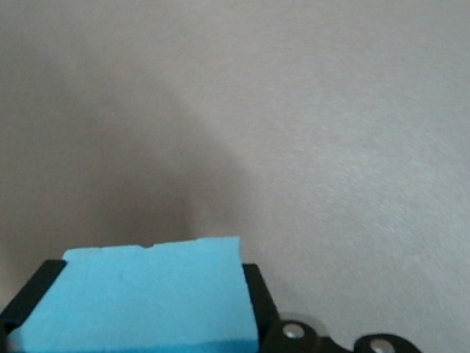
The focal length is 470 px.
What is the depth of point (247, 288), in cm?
12.6
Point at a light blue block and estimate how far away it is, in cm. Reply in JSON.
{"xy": [143, 327], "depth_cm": 11.3}
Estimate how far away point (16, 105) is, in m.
0.18
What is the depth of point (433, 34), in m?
0.17
